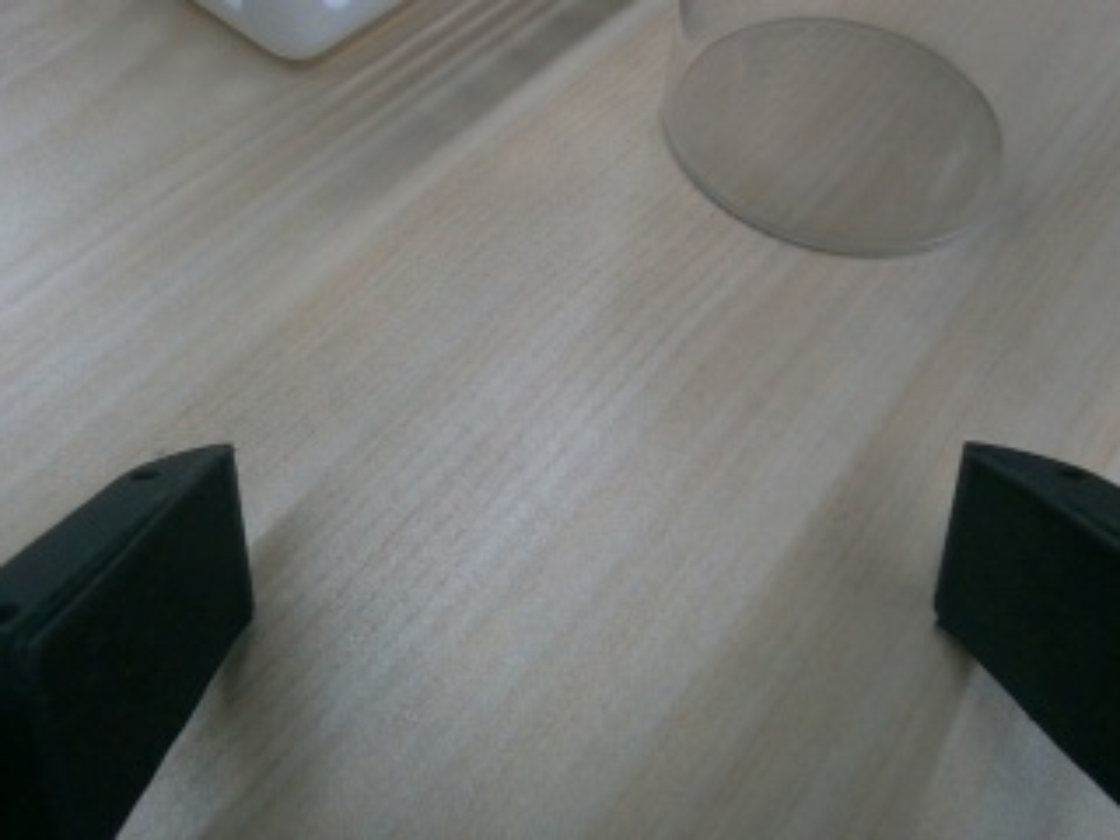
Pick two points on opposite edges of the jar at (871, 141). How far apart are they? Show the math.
Actual size ≈ 6.2 cm
Endpoints: (664, 100), (1000, 167)
Size in the image = sqrt((1000 - 664)^2 + (167 - 100)^2) = 343 px
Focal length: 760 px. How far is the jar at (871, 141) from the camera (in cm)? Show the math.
Distance = focal length * actual size / size in the image = 760 * 6.2 / 343 = 13.7 cm
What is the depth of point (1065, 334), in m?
0.12
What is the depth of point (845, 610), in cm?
9.8
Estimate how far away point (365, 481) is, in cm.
10.6
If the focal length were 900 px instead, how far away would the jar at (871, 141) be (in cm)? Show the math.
Distance = focal length * actual size / size in the image = 900 * 6.2 / 343 = 16.3 cm
